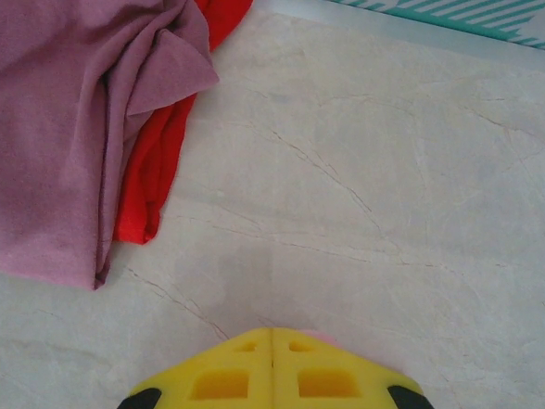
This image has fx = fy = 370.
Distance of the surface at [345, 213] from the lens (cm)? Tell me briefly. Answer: 21.8 centimetres, roughly.
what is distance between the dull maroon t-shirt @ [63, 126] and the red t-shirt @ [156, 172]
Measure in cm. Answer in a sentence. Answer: My estimate is 5.1 centimetres.
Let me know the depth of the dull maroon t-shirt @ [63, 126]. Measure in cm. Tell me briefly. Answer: Depth: 16.8 centimetres.
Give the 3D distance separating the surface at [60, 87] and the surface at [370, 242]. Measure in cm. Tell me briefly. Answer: Just about 18.2 centimetres.
